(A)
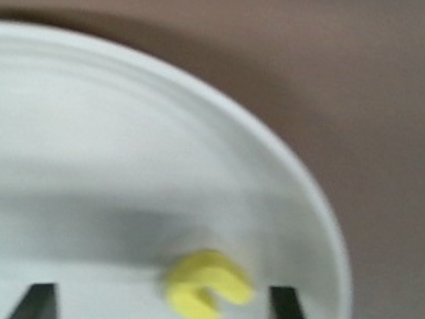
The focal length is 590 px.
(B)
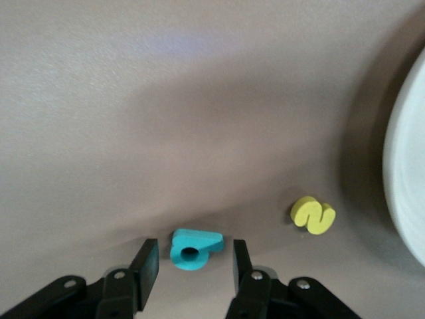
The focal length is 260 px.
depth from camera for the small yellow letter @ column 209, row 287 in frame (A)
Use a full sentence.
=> The camera is separated from the small yellow letter @ column 209, row 287 in frame (A) by 0.197 metres.
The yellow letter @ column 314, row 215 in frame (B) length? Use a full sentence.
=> Judging from the image, the yellow letter @ column 314, row 215 in frame (B) is about 0.027 metres long.
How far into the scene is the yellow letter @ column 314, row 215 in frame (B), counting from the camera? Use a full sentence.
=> The yellow letter @ column 314, row 215 in frame (B) lies at roughly 0.155 metres from the camera.
